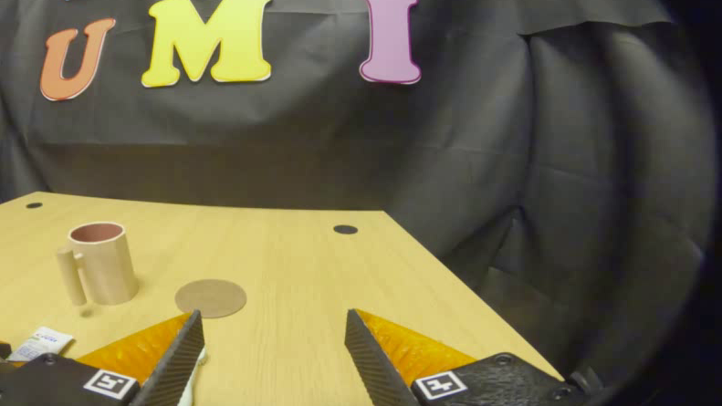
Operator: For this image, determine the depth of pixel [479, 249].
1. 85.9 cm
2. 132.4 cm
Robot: 1
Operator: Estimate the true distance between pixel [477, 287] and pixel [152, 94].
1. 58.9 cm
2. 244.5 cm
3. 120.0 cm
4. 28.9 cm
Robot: 3
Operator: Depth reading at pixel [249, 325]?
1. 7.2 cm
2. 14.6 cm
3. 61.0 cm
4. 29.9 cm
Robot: 4
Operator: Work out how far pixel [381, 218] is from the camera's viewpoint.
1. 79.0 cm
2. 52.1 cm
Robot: 1
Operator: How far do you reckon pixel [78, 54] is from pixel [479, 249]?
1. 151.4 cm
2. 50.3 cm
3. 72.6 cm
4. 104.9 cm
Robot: 1
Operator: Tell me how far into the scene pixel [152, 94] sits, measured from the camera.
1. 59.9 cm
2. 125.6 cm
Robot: 1
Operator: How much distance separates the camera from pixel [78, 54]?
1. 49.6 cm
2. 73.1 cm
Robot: 1
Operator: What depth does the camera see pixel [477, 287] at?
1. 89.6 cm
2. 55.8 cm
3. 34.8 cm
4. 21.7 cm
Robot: 1
